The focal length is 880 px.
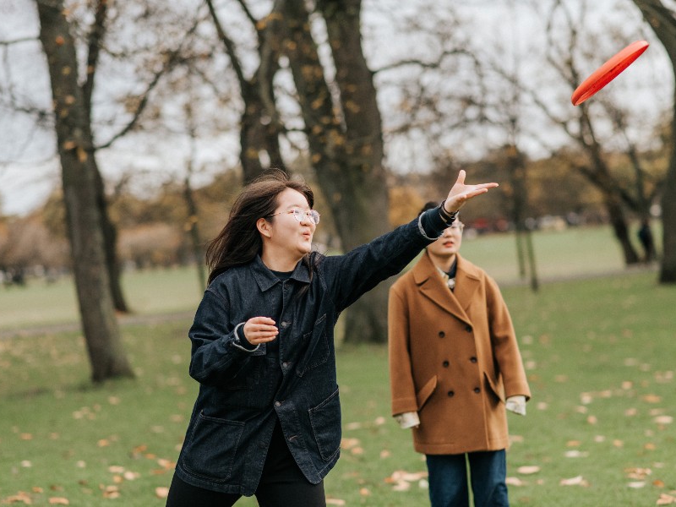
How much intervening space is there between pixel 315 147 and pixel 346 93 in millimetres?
1426

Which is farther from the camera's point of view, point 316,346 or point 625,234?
point 625,234

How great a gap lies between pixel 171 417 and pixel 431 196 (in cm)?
2701

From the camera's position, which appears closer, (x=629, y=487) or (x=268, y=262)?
(x=268, y=262)

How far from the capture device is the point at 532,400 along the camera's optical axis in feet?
33.0

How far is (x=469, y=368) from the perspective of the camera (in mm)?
4850

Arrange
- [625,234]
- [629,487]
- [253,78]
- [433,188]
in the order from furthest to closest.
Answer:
[625,234] → [433,188] → [253,78] → [629,487]

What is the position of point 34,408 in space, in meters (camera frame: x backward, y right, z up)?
(-11.94, -4.08, -2.08)

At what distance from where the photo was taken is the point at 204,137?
25453mm

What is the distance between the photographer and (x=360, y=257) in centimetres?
350

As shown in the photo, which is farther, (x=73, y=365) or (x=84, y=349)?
(x=84, y=349)

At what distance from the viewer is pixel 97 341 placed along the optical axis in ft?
43.7

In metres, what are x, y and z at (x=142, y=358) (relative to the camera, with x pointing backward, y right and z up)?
(-17.19, -3.79, -2.04)

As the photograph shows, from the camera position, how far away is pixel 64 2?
12.2 meters

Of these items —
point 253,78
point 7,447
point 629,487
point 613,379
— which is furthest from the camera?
point 253,78

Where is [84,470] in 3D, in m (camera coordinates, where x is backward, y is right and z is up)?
(-7.79, -2.22, -1.90)

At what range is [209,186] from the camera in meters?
33.9

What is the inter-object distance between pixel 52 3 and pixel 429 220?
385 inches

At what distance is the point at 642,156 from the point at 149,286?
32.6m

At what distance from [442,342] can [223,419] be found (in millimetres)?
1878

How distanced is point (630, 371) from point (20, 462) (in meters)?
7.51

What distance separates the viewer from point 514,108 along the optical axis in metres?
24.0

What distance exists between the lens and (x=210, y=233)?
118 feet
